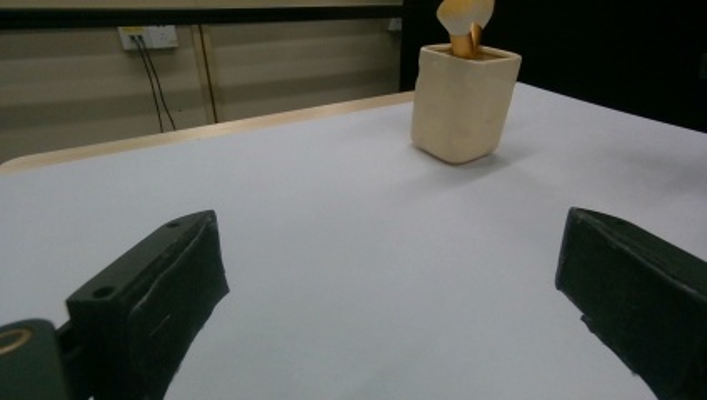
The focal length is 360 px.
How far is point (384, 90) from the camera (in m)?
1.951
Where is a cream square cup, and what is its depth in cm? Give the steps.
Pixel: (462, 87)
Edge pixels: (453, 161), (469, 61)
Apparent size = √((469 − 453)² + (161 − 61)²) = 101 px
Real size ≈ 10.0 cm
Depth = focal length × real size ÷ apparent size = 360 × 10.0 ÷ 101 = 35.6 cm
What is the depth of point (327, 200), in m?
0.322
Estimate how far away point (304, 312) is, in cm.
21.8
